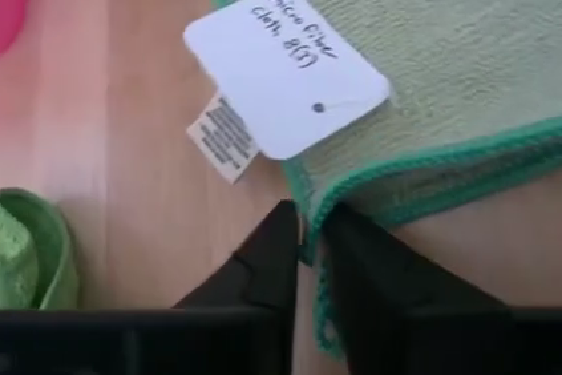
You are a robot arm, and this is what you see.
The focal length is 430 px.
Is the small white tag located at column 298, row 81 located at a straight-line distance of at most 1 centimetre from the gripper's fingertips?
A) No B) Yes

A

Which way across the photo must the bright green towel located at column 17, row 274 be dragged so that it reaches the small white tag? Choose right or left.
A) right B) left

A

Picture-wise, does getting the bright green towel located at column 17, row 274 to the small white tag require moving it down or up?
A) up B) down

A

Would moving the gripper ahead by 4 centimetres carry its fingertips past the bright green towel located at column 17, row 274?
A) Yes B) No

A

